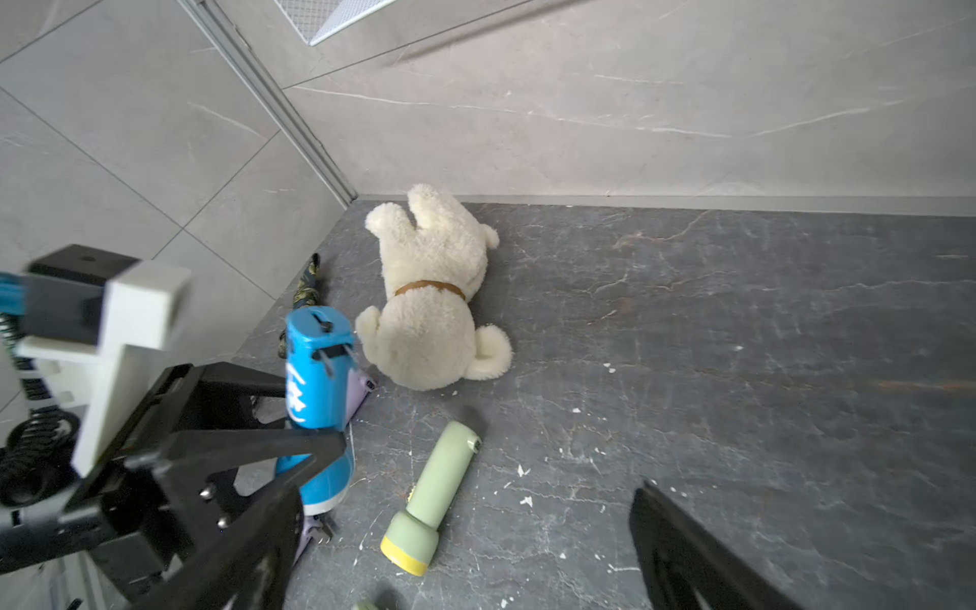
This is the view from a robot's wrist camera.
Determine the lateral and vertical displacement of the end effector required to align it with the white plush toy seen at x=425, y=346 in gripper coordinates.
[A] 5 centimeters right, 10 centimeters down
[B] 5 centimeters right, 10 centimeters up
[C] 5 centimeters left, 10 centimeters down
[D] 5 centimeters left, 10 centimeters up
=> C
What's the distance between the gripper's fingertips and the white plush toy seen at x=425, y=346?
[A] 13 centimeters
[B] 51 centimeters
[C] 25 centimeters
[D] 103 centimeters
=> C
